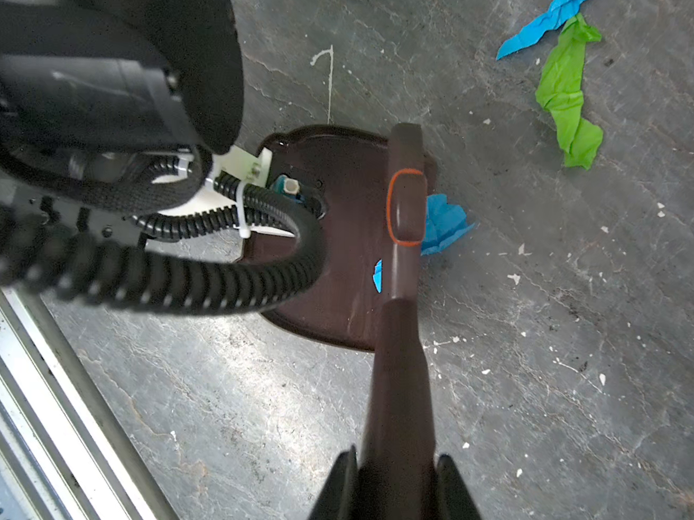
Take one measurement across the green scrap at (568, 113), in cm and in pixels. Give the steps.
Actual span ≈ 12.0 cm
Edges: (567, 21), (570, 166)
Span in pixels = √((570 - 567)² + (166 - 21)²) = 145 px
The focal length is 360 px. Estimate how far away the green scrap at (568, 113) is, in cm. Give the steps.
Depth = focal length × actual span / span in pixels = 360 × 12.0 / 145 = 29.8 cm
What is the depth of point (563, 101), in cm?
30.3
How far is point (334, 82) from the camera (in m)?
0.321
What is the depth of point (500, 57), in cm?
32.0
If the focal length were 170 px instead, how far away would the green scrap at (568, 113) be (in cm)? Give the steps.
Depth = focal length × actual span / span in pixels = 170 × 12.0 / 145 = 14.1 cm
